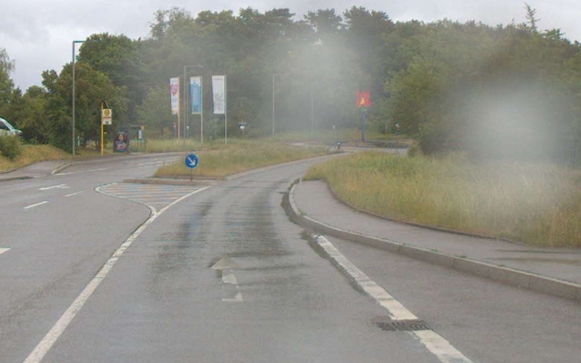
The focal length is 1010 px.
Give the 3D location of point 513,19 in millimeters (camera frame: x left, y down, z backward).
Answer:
(-11113, -7762, -51311)

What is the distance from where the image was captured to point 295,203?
92.1ft

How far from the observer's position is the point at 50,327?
907 centimetres

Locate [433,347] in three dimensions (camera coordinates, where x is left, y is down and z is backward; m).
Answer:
(-1.16, 1.30, -8.43)

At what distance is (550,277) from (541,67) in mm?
41948

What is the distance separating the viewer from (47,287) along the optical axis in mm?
11451

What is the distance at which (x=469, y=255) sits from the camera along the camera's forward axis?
1427 cm

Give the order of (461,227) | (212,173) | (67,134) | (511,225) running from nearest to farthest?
(511,225) → (461,227) → (212,173) → (67,134)

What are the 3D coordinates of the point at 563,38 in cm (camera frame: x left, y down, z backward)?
(-1335, -673, -5047)

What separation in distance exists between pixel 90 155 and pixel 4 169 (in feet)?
98.7

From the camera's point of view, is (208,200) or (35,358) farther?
(208,200)

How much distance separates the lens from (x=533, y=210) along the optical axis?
666 inches

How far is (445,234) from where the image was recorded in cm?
1720

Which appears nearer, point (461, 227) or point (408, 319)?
point (408, 319)

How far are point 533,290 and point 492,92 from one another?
40920 mm

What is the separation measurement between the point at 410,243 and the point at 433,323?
6270mm

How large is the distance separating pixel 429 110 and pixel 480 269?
51.9 meters

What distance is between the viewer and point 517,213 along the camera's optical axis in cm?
1693

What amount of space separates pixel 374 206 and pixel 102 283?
1257 centimetres

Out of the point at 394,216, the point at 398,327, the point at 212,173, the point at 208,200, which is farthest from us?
the point at 212,173

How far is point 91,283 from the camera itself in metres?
11.9

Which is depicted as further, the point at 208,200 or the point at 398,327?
the point at 208,200

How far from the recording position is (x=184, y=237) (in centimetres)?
4292
